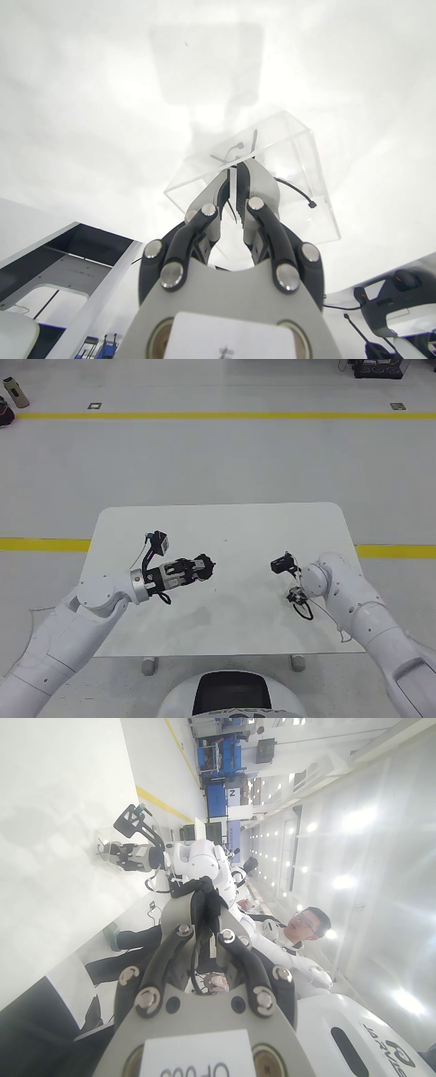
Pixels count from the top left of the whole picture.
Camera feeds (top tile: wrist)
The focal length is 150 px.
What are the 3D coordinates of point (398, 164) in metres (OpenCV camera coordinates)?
(0.139, -0.003, 0.127)

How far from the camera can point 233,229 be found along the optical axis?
186 mm

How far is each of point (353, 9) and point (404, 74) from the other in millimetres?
52

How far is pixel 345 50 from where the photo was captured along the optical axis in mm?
89

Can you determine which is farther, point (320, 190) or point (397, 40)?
point (320, 190)

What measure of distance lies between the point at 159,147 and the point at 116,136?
3.7cm

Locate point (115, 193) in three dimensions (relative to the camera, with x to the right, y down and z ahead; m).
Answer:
(-0.127, 0.028, 0.166)

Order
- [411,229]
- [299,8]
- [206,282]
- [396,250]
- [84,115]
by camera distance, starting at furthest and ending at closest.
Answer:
[396,250] > [411,229] > [84,115] > [299,8] > [206,282]

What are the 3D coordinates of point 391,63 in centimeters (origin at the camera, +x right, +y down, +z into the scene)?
(9.6, -6.3, 9.1)

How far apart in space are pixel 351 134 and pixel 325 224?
10.6 centimetres

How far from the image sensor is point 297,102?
10.6 cm

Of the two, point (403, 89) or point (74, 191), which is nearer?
point (403, 89)

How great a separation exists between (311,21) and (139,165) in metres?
0.164

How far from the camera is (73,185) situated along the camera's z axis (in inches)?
6.43

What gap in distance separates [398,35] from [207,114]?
12.0 centimetres

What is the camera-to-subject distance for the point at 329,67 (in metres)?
0.094

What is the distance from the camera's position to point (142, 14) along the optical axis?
0.285 feet

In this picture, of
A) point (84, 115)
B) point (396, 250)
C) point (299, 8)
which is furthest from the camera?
point (396, 250)

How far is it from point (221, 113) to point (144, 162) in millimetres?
87

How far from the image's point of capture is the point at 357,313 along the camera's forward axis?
6.365ft

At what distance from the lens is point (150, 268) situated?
0.209 ft

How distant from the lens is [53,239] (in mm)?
429
